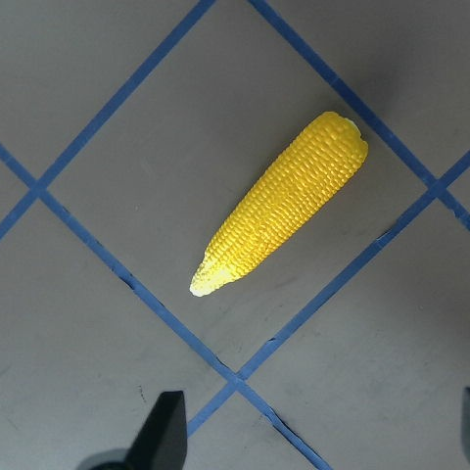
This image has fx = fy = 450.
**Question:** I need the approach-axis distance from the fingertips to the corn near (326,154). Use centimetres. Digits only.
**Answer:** 17.8

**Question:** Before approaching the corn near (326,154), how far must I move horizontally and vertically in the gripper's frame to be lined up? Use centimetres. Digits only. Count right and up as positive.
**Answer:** 1.8, 9.9

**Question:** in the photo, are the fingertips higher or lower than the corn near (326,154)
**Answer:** lower

